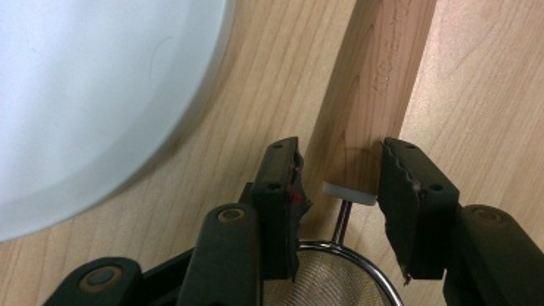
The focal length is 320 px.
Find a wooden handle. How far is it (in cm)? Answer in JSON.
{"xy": [375, 103], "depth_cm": 11.3}
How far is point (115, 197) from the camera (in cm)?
12.6
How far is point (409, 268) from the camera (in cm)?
7.9
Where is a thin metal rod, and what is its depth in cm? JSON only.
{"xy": [347, 205], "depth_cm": 10.5}
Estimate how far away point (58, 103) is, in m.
0.111
